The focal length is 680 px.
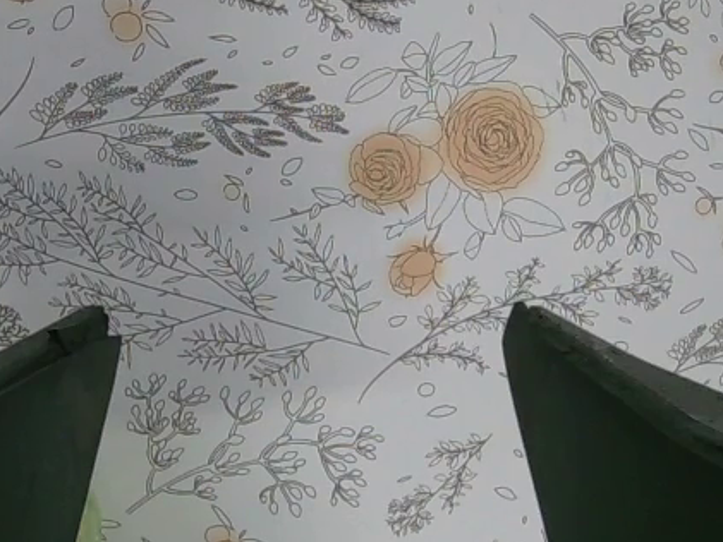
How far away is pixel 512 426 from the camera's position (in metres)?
0.28

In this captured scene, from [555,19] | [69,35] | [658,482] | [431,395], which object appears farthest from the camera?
[431,395]

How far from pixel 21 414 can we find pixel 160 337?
14.6cm

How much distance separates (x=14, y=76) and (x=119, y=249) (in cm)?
6.9

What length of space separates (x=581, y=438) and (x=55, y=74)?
204 mm

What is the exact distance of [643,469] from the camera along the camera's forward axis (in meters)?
0.09

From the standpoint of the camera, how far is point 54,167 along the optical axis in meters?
0.23

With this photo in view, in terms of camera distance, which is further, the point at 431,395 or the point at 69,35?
the point at 431,395

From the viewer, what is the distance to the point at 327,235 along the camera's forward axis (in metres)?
0.25

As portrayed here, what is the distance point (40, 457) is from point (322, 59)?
0.555 feet

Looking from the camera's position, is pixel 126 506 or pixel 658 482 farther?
pixel 126 506

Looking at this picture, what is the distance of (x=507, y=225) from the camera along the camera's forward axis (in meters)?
0.26

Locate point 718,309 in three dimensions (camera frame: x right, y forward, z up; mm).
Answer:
(142, 278, -15)

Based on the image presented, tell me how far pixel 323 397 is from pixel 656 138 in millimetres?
160

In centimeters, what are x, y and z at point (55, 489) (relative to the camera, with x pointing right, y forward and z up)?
(-5.3, 11.5, -3.8)

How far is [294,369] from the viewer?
0.26 metres

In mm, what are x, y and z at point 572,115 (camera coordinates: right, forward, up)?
(78, 253, 58)

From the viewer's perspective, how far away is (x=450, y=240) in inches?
10.06

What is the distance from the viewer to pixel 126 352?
0.25 meters

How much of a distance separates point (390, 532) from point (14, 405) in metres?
0.20

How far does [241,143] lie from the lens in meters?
0.24

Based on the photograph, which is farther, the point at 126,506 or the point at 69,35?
the point at 126,506

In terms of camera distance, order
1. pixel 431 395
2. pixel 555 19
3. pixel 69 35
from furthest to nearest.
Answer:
1. pixel 431 395
2. pixel 555 19
3. pixel 69 35
